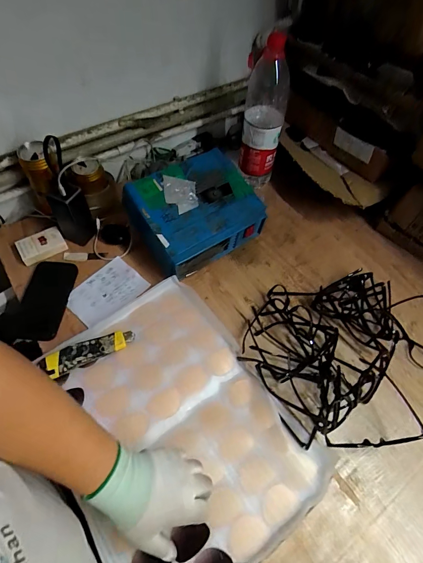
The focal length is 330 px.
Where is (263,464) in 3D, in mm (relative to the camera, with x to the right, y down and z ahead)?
(74, 264, 472)

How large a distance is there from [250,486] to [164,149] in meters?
0.779

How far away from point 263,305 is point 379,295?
0.237 m

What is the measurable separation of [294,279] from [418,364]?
277 millimetres

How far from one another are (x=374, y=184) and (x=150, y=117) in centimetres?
53.8

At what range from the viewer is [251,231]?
2.305 feet

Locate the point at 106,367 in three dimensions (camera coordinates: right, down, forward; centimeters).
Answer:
(-17.3, 14.2, 54.2)

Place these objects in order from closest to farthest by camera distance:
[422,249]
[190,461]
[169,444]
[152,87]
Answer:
[190,461] → [169,444] → [422,249] → [152,87]

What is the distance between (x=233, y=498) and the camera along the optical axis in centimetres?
45.1

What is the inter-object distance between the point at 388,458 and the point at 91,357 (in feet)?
1.643

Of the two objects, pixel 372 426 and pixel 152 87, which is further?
pixel 152 87

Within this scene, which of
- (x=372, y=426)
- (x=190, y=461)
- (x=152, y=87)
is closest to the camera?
(x=190, y=461)

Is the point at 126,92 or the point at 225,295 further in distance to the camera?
the point at 126,92

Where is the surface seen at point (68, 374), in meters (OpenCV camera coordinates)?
(-0.230, 0.149, 0.528)

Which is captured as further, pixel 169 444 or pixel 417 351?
pixel 417 351

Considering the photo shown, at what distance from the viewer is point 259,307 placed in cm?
65.8

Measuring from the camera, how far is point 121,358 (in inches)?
21.76

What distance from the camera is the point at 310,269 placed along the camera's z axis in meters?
0.715

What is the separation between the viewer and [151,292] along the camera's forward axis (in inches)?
24.39

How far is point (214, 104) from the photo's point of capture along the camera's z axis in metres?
0.843

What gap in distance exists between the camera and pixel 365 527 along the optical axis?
469 millimetres

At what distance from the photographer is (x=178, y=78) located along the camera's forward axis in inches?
45.46

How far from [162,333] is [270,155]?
485 mm
